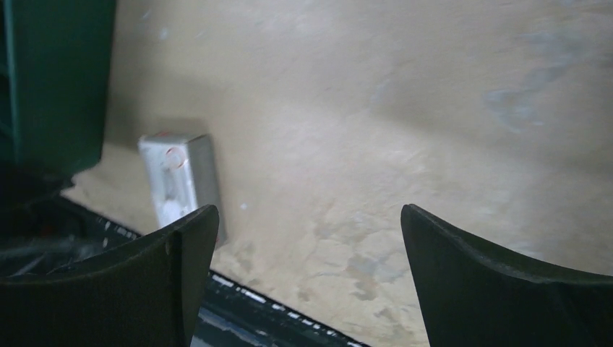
In this picture, how far from the camera is the spot at (170, 74)?
=> Roughly 275 mm
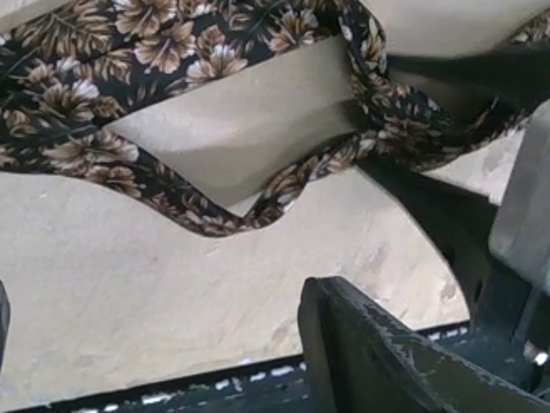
In this picture, how far from the camera is the spot at (94, 146)?
=> Roughly 231 mm
